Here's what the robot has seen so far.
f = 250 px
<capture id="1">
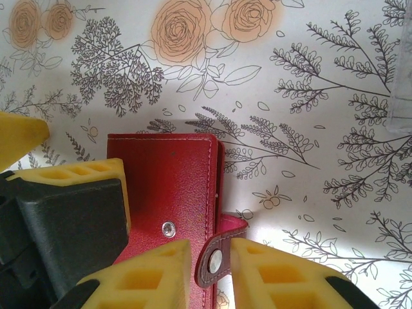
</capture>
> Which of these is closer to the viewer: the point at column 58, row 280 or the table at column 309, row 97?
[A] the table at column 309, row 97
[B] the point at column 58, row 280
B
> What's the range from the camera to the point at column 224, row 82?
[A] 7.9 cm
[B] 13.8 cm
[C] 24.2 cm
B
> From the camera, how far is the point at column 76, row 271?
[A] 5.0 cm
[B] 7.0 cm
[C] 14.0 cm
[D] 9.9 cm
D
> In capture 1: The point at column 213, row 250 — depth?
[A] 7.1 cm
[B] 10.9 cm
B
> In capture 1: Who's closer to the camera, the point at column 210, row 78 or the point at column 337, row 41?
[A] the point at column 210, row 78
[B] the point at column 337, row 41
B
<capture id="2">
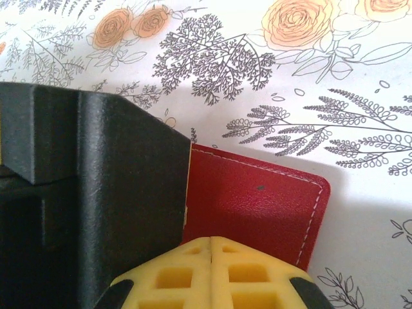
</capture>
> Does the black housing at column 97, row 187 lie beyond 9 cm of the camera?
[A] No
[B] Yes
A
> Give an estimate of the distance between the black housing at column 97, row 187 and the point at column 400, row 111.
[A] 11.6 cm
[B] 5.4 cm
A
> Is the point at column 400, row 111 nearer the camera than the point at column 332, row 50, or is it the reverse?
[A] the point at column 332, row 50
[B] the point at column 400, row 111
B
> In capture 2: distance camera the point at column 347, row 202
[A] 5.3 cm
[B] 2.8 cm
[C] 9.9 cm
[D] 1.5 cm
C
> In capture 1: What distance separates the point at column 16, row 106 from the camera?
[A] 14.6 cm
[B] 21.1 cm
B
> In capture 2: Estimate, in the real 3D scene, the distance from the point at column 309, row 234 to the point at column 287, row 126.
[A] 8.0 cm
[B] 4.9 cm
B
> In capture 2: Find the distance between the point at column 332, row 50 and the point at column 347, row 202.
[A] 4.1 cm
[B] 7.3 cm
B
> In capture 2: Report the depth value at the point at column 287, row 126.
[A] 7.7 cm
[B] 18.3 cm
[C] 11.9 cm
C
